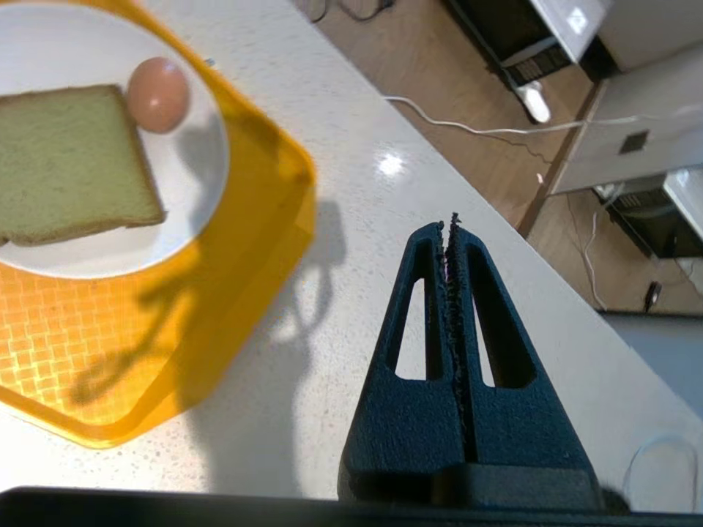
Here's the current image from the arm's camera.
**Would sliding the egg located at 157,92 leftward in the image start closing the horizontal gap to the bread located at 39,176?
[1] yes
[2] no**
[1] yes

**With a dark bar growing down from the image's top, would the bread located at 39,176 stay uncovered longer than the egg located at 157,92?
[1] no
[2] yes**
[2] yes

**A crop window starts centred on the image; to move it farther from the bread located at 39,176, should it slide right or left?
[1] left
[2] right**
[2] right

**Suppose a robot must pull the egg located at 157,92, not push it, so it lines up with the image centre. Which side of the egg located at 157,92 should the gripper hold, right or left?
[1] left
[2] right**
[2] right

